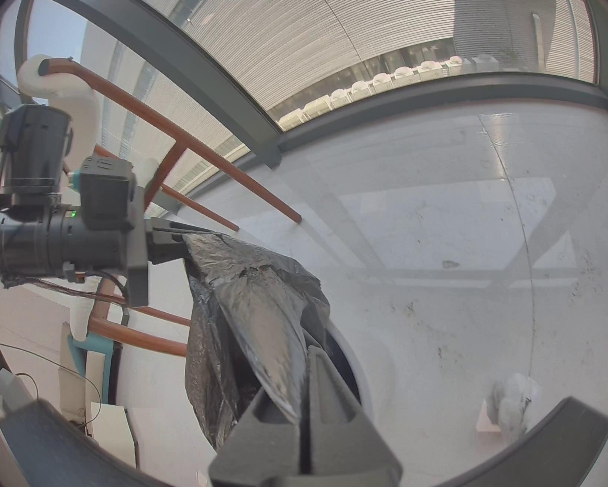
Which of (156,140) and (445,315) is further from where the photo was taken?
(156,140)

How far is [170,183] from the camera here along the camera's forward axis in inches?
55.82

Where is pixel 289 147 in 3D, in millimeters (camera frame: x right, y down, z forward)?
(-67, -434, 816)

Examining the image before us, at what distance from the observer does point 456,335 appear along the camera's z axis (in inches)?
10.04

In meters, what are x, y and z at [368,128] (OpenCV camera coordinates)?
(0.228, -0.409, 0.603)

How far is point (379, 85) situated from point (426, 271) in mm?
660

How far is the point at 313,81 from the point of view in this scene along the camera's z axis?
603 mm

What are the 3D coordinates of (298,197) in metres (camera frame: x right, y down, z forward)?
(-0.021, -0.162, 0.661)

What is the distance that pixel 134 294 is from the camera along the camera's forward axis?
11.4 centimetres

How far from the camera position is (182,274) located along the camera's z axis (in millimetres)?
1019

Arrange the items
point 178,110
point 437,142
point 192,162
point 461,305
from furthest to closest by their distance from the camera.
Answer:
1. point 192,162
2. point 178,110
3. point 437,142
4. point 461,305

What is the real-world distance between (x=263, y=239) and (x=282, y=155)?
442 mm

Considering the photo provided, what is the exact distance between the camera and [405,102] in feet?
1.652

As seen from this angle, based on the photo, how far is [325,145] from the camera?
27.60 inches

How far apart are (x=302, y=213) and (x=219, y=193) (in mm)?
784

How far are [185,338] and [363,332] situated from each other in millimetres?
818

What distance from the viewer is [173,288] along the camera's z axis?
1018mm

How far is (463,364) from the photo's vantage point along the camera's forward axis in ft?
0.742

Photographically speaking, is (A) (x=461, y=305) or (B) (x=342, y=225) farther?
(B) (x=342, y=225)

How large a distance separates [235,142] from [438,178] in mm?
964

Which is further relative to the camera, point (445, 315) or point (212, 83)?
point (212, 83)

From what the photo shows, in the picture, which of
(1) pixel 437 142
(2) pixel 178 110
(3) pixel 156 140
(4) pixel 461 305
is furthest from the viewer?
(3) pixel 156 140

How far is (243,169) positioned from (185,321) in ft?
2.741
